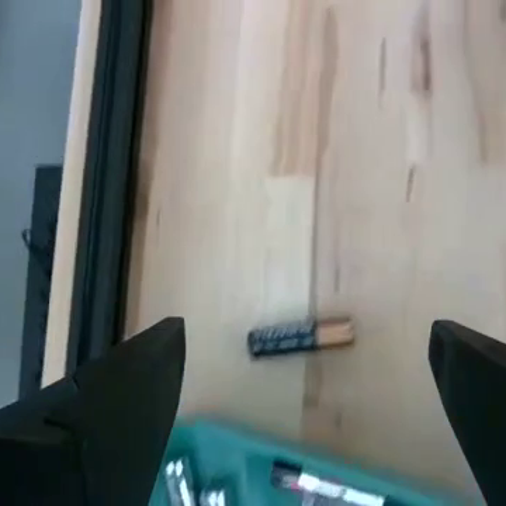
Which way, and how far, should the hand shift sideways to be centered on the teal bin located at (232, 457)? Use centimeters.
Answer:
2.7 to the left
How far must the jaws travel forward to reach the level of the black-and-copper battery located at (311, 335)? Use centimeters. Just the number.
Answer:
8.7
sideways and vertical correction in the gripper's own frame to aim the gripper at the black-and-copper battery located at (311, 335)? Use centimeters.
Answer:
1.0 to the right, then 4.9 down
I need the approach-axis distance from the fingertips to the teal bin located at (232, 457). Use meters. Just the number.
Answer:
0.071
